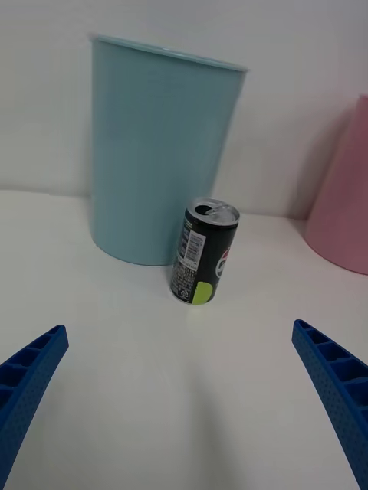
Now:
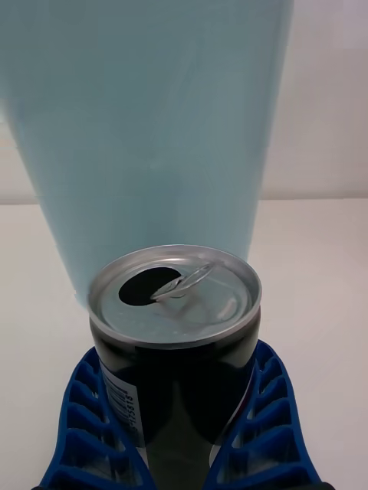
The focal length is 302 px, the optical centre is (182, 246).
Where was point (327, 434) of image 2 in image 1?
[240, 306]
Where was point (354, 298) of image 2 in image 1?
[256, 260]
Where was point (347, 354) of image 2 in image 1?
[251, 281]
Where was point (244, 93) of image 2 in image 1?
[214, 146]
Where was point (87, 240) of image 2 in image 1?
[129, 204]
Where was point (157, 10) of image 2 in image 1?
[191, 114]
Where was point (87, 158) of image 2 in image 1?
[145, 162]
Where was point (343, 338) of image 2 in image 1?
[249, 275]
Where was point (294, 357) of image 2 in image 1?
[225, 280]
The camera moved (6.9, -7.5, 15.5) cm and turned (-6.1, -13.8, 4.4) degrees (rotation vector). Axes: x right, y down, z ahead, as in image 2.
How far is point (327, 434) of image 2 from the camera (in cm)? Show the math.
In image 1: (240, 306)
Lens distortion: small
With the camera's turn undone = (240, 306) rotated by (6.1, 13.8, -4.4) degrees = (323, 269)
Parallax in y = 269 - 434 = -165 px
Pixels from centre = 269 - 246 = 23 px
Depth = (focal length * move down - pixels from centre * move ahead) / parallax = (302 * (-7.5) - 23 * 15.5) / (-165) = (-2265 - 356.5) / (-165) = -2621.5 / (-165) = 15.9 cm
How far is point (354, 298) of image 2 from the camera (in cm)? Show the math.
In image 1: (256, 260)
Lens distortion: small
With the camera's turn undone = (256, 260) rotated by (6.1, 13.8, -4.4) degrees = (340, 218)
Parallax in y = 218 - 298 = -80 px
Pixels from centre = 218 - 246 = -28 px
Depth = (focal length * move down - pixels from centre * move ahead) / parallax = (302 * (-7.5) - (-28) * 15.5) / (-80) = (-2265 - (-434)) / (-80) = -1831 / (-80) = 22.9 cm
